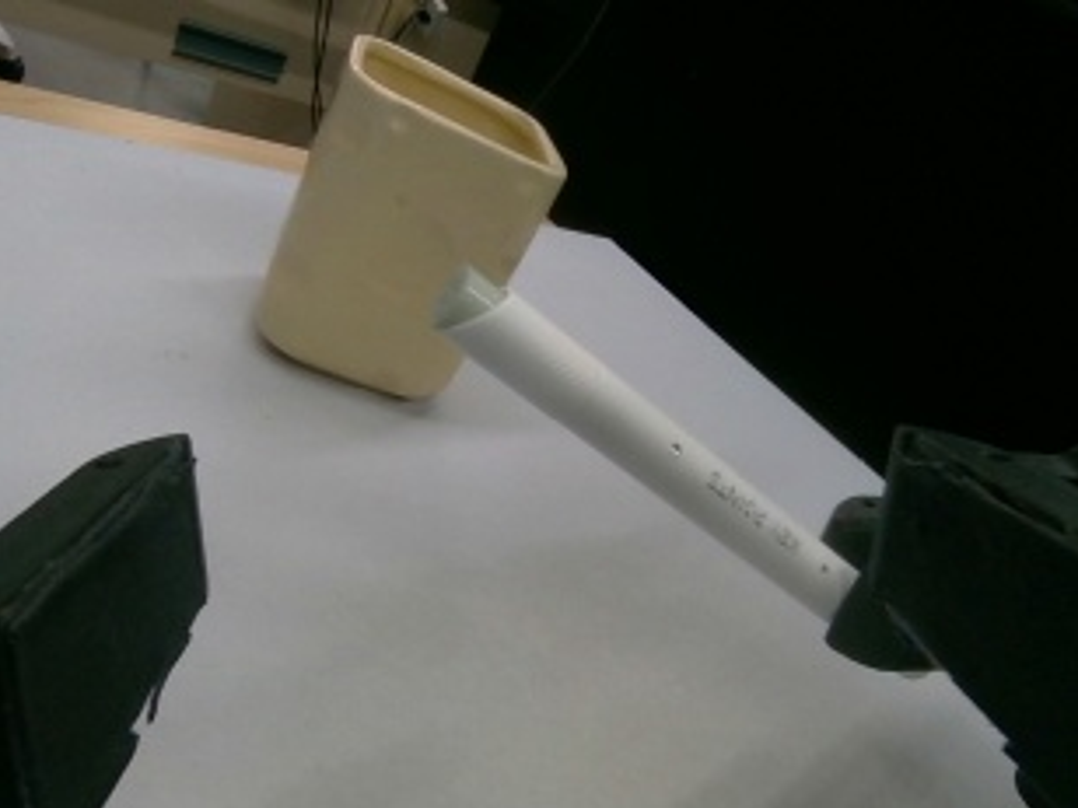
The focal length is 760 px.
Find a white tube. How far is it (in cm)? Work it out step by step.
Position in the image: (502, 334)
Edge pixels: (627, 466), (663, 418)
Size in pixels = sqrt((663 - 627)^2 + (466 - 418)^2) = 60 px
Physical size: about 1.0 cm
Depth = focal length * physical size / size in pixels = 760 * 1.0 / 60 = 12.7 cm
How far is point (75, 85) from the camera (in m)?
1.897
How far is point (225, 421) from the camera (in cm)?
25.6
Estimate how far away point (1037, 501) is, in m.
0.072
